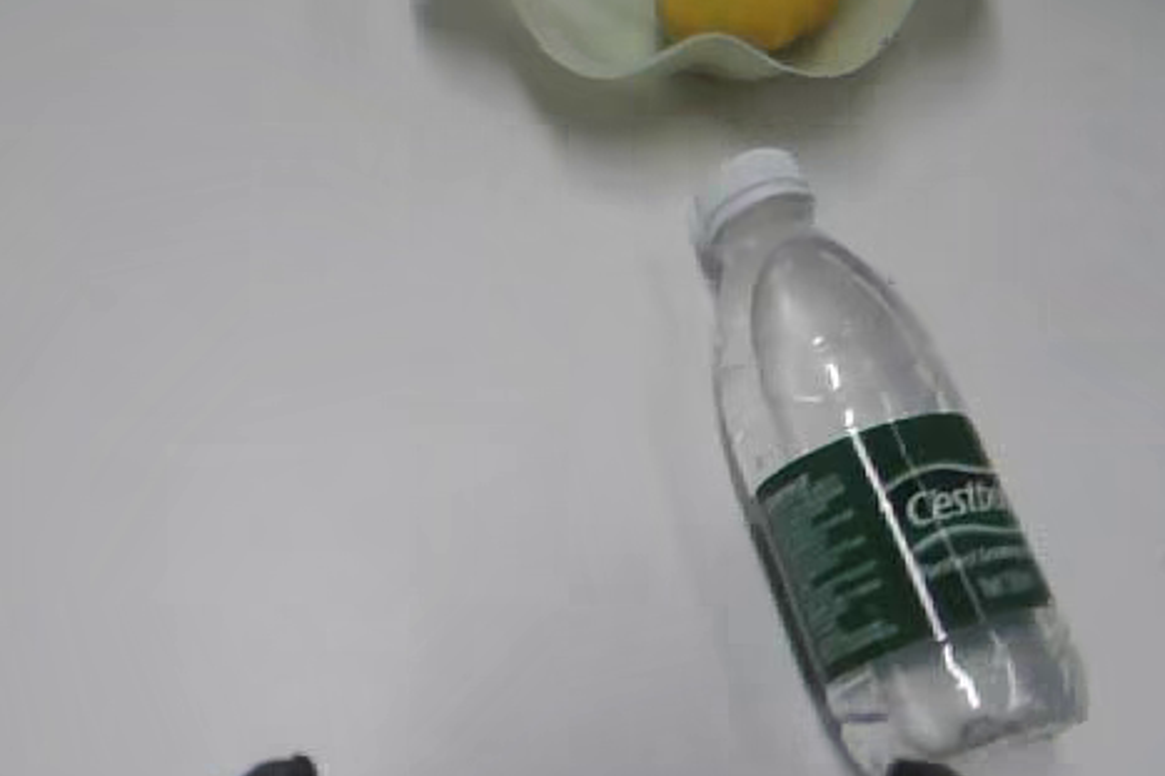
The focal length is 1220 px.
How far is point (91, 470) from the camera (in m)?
0.344
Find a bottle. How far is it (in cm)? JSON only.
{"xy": [894, 512], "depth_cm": 29.8}
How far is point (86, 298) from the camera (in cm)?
36.4
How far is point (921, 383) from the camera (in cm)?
31.5
